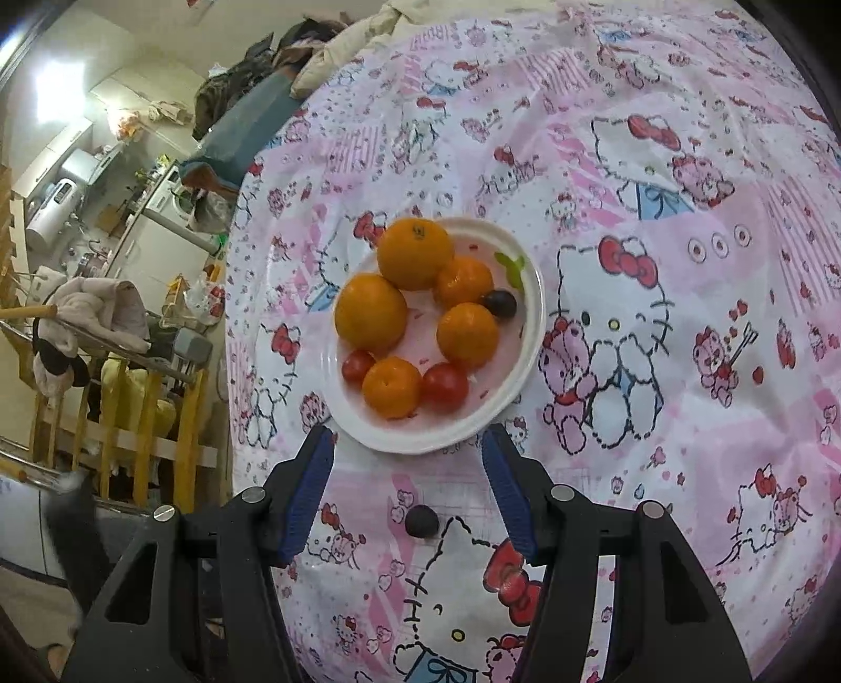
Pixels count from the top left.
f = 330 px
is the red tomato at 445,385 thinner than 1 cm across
No
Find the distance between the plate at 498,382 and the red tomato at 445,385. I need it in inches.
1.4
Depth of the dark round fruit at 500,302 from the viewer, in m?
0.211
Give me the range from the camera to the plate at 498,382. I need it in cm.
20.4
